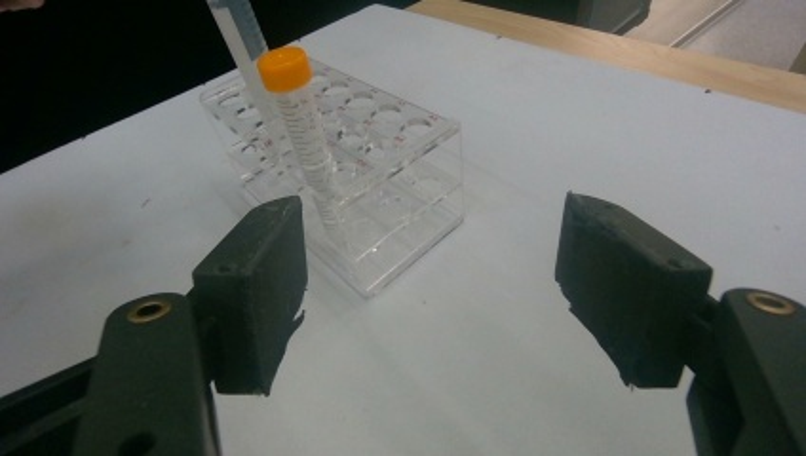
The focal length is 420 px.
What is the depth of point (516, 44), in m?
0.411
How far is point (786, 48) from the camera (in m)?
1.583
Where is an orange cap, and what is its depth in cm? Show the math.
Location: (284, 67)
Endpoints: (260, 77), (307, 62)
Size in the image = √((307 − 260)² + (77 − 62)²) = 49 px
Physical size ≈ 2.0 cm
Distance from the camera = focal length × physical size / size in the image = 420 × 2.0 / 49 = 17.1 cm
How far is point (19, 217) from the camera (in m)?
0.318
